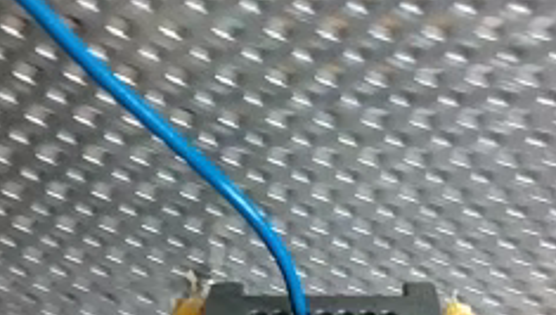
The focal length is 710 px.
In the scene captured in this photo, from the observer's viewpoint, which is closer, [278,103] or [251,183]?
[278,103]

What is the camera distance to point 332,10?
10.77 inches

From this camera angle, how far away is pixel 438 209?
0.33 metres

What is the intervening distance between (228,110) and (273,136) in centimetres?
2.2

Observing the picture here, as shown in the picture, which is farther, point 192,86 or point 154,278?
point 154,278

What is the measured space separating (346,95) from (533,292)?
0.496 ft

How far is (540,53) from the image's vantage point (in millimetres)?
279

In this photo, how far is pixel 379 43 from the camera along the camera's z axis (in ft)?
0.92

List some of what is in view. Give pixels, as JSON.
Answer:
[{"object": "blue cable", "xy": [133, 103]}]

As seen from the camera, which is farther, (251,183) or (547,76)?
(251,183)

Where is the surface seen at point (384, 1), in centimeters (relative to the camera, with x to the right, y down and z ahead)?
(4.0, -5.8, 27.0)

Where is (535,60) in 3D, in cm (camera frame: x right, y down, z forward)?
(10.1, -3.8, 28.1)

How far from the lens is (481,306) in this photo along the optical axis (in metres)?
0.36

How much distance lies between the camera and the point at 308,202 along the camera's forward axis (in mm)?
327

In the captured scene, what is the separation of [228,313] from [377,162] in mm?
200

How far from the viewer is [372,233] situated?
336mm

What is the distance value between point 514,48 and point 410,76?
0.04m

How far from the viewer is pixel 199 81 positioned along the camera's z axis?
0.29 metres
